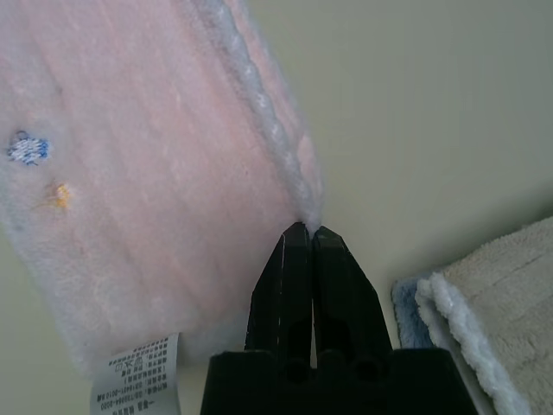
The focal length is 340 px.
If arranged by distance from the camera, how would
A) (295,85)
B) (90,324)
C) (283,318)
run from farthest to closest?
(295,85) → (90,324) → (283,318)

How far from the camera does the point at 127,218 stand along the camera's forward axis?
0.410ft

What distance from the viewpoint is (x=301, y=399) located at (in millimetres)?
56

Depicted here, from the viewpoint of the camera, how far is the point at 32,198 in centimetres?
11.6

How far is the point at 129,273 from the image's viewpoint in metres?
0.123

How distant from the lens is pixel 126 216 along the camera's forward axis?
125 millimetres

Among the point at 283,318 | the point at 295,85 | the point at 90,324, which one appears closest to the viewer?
the point at 283,318

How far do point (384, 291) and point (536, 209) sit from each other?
144 millimetres

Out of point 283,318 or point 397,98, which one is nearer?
point 283,318

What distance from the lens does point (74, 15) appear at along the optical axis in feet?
0.426

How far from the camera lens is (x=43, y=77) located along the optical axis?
122mm

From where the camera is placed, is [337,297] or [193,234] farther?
[193,234]

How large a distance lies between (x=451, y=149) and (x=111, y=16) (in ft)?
0.643

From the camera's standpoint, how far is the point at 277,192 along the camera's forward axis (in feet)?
0.479

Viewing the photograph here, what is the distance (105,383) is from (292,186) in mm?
98

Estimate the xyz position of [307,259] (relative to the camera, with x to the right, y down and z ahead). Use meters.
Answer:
(0.011, 0.016, 0.103)

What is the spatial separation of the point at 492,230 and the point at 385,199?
0.292 feet

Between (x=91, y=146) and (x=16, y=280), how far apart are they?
5.4cm

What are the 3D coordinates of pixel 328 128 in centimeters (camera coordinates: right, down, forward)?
(3.0, -4.1, 17.8)

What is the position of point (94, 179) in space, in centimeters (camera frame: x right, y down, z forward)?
(-6.4, -1.0, 12.2)

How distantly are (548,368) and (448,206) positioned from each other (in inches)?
4.01

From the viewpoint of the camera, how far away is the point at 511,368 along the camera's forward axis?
12.0cm

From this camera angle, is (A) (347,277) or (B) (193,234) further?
(B) (193,234)
